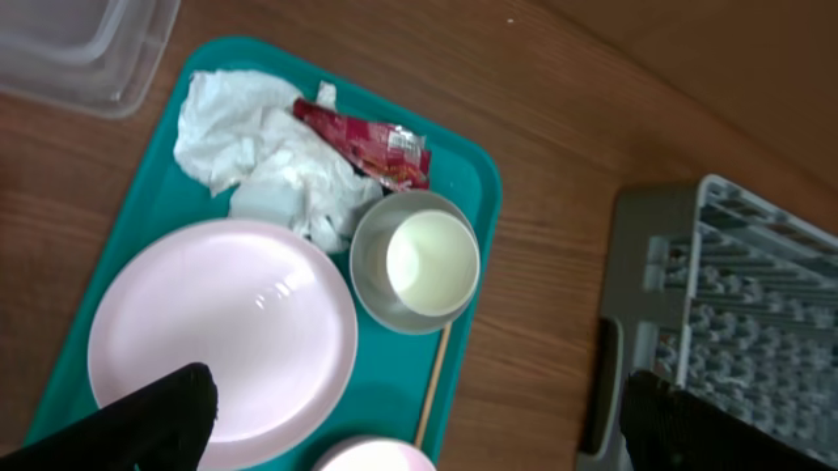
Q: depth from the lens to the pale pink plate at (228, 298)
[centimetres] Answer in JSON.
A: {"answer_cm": 33.4}
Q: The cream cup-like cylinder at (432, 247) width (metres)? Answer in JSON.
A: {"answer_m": 0.074}
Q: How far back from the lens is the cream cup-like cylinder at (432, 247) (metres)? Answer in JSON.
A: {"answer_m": 0.330}
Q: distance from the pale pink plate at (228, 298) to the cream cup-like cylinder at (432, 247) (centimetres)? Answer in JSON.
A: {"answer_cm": 16.6}
